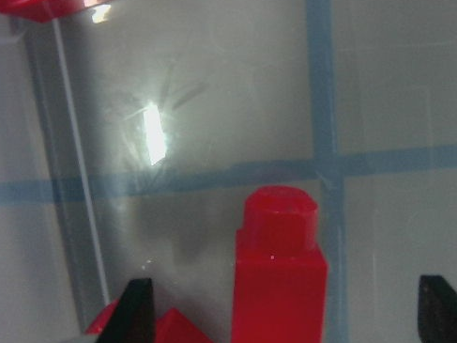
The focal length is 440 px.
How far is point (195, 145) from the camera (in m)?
0.174
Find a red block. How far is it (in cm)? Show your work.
Position in the image: (281, 270)
Endpoints: (234, 269), (327, 272)
Span in pixels = √((327 − 234)² + (272 − 269)²) = 93 px
Actual span ≈ 3.1 cm
Distance from the camera = focal length × actual span ÷ span in pixels = 440 × 3.1 ÷ 93 = 14.7 cm
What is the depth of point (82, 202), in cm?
17.4
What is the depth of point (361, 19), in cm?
17.0
